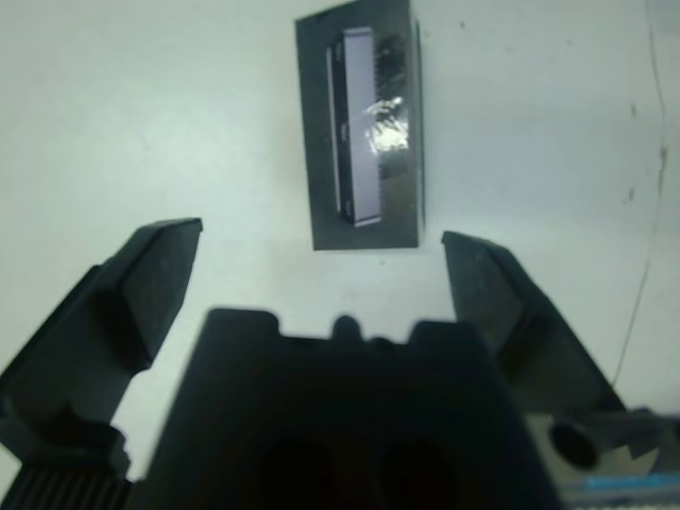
Give the depth of the spot at pixel <142, 46> relative to the camera.
A) 110 mm
B) 169 mm
B
Say which is more distant from the camera: the spot at pixel <114, 299> or the spot at pixel <615, 169>.
A) the spot at pixel <114, 299>
B) the spot at pixel <615, 169>
B
the spot at pixel <228, 68> further than 85 mm from cam
A) No
B) Yes
B
Tell me the distance between the camera and the spot at pixel <298, 261>.
A) 886 mm
B) 1929 mm
C) 407 mm
D) 187 mm
D
Please tell me the depth of the spot at pixel <199, 102> as seen from the camera.
A) 113 mm
B) 174 mm
C) 48 mm
D) 74 mm
B
Depth of the spot at pixel <173, 60> from the viewer?
A) 50 mm
B) 93 mm
C) 171 mm
C
